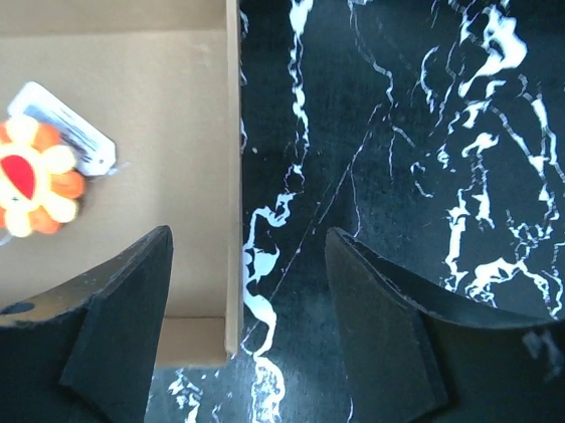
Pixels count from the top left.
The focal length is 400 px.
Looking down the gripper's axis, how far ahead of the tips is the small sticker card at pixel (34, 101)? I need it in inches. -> 4.7
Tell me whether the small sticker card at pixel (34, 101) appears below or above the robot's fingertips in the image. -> above
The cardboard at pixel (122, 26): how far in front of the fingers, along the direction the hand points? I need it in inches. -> 5.9
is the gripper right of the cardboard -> yes
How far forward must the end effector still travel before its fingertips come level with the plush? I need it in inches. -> 2.4
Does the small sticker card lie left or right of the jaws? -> left
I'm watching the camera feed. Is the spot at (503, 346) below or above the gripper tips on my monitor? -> below
